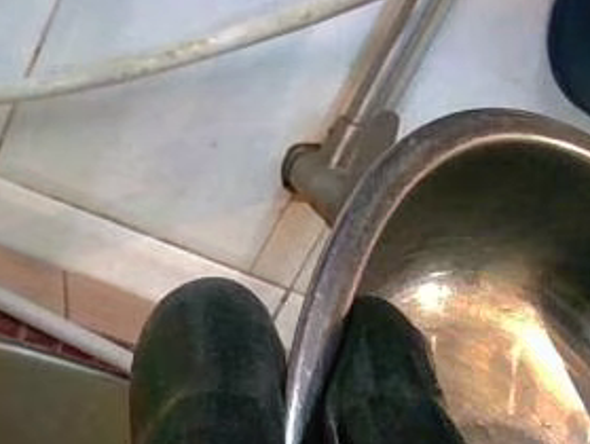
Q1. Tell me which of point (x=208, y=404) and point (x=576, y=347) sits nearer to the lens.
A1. Point (x=208, y=404)

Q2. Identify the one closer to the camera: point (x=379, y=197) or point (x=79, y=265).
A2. Point (x=379, y=197)

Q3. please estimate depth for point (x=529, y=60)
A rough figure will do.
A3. 509 mm

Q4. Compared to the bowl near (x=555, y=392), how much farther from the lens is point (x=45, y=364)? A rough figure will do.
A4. 197 mm

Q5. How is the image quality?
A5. The image is soft and low in detail, with bright reflections inside the metal.

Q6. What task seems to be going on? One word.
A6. Grasping

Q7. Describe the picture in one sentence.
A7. Two dark gripper fingers straddle the rim of a shiny metal bowl, with white tiles, a grey pipe-like fitting and a pale hose behind it.

